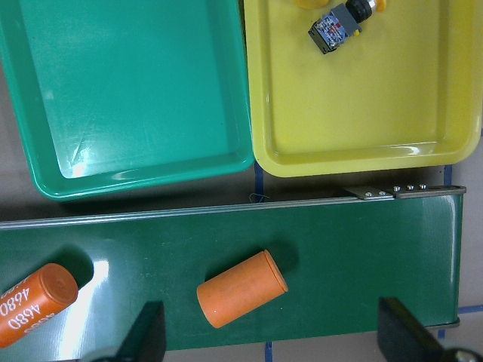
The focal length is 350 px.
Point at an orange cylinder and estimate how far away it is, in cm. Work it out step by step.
Position in the image: (253, 282)
Opposite edges: (202, 310), (278, 269)
Size in the image = sqrt((278 - 202)^2 + (310 - 269)^2) = 86 px
Physical size: about 8.6 cm
Depth = focal length * physical size / size in the image = 350 * 8.6 / 86 = 35.0 cm
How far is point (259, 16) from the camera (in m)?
0.366
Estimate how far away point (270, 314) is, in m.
0.377
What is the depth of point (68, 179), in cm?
40.2
